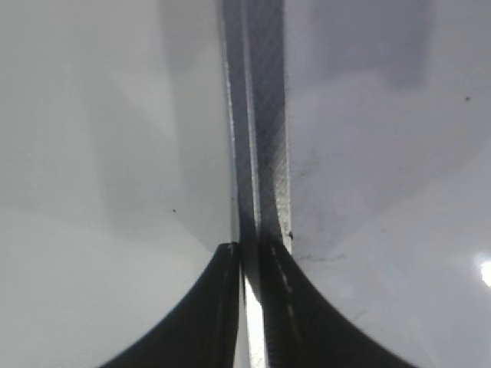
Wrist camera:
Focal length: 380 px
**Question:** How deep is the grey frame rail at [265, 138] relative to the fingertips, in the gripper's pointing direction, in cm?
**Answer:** 0.7 cm ahead.

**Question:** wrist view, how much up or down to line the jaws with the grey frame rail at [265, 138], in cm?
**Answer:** That's 4.6 cm up, gripper frame.

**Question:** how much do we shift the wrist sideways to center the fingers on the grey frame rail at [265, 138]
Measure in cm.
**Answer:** My estimate is 0.3 cm to the right.

